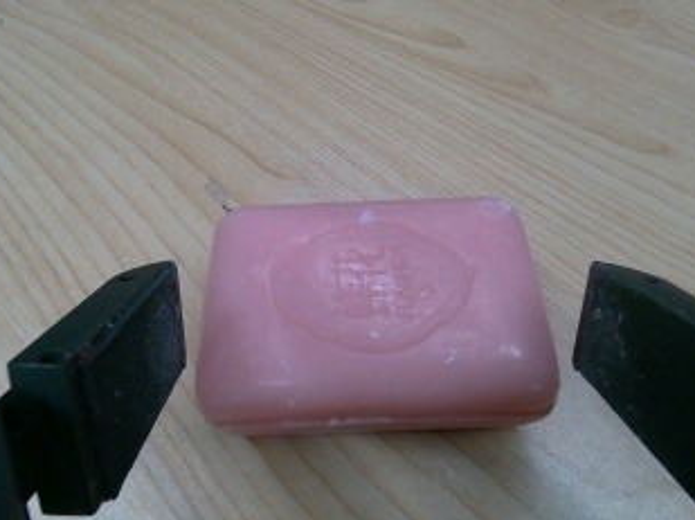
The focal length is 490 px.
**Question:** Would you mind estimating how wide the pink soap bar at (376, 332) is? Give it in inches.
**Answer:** The pink soap bar at (376, 332): about 2.0 inches.

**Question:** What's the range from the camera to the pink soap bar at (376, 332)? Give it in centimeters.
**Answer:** The camera is 10.2 centimeters from the pink soap bar at (376, 332).

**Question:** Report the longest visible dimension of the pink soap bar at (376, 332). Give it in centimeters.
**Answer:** I make the pink soap bar at (376, 332) about 7.2 centimeters.

